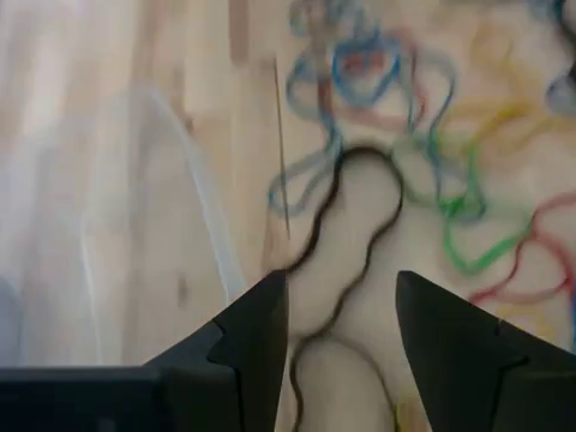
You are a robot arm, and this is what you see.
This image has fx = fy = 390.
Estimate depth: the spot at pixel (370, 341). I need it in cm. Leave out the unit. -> 24.5
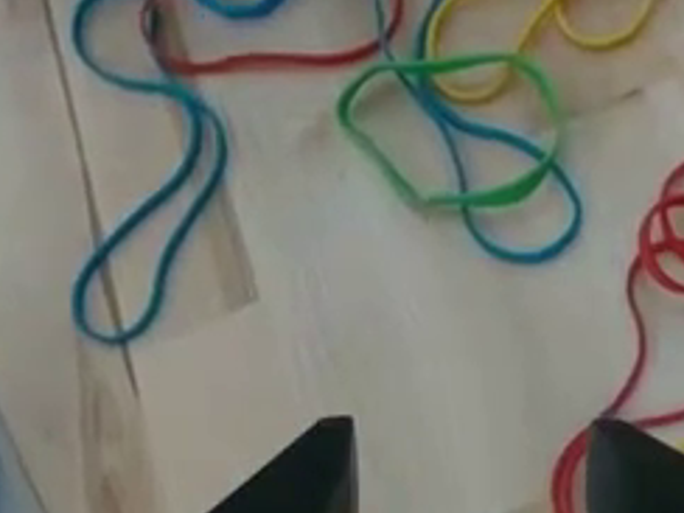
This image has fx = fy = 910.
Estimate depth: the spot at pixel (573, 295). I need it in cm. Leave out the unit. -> 23.3
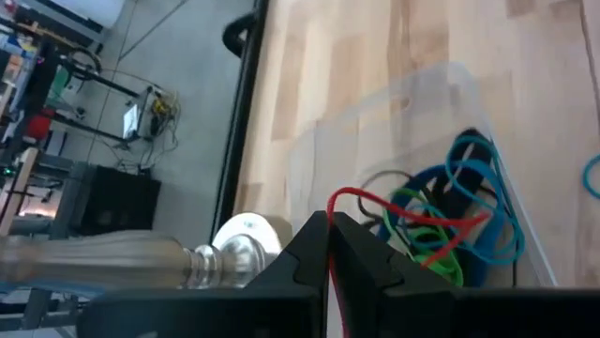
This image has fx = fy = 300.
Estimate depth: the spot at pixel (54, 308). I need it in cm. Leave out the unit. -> 239.7
